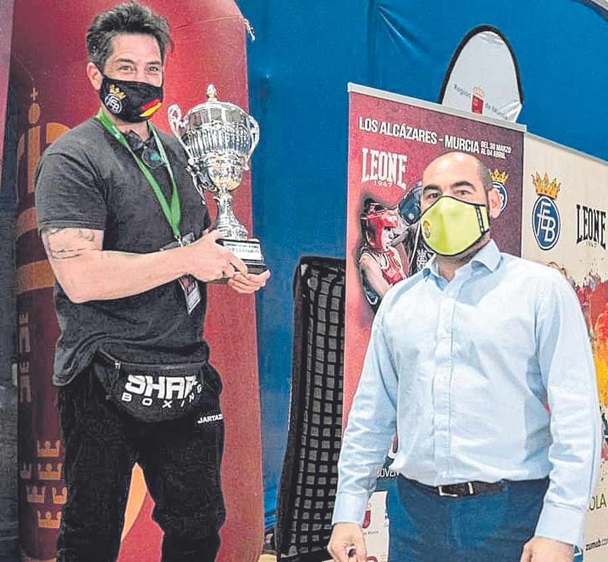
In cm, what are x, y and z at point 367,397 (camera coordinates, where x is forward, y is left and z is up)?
(225, -15, -27)

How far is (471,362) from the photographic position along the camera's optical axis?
7.11 ft

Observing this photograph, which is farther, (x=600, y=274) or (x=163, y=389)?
(x=600, y=274)

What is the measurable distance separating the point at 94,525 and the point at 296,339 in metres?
0.93

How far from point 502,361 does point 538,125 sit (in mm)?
2394

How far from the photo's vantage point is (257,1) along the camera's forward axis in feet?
9.36

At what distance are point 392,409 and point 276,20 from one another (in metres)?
1.32

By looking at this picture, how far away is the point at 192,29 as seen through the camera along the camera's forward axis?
7.64ft

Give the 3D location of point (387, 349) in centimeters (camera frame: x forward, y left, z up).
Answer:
(227, -20, -16)

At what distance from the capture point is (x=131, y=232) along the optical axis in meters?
2.18

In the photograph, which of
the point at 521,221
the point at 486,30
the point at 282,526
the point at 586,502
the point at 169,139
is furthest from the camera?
the point at 486,30

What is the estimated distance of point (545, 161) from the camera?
3.37 metres

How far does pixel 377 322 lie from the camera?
2.30m

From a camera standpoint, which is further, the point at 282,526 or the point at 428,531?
the point at 282,526

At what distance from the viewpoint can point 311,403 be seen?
9.39 feet

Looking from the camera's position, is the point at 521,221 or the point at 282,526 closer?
the point at 282,526

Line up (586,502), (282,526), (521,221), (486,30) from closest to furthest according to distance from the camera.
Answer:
1. (586,502)
2. (282,526)
3. (521,221)
4. (486,30)

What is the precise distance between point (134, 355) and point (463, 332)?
744mm

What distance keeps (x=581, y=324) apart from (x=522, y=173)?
1.28m

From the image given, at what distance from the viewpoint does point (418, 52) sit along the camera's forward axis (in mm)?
3545

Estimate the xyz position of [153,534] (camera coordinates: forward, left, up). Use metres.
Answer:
(2.24, 0.35, -0.59)

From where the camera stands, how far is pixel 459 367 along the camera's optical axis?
85.4 inches

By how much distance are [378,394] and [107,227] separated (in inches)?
28.6
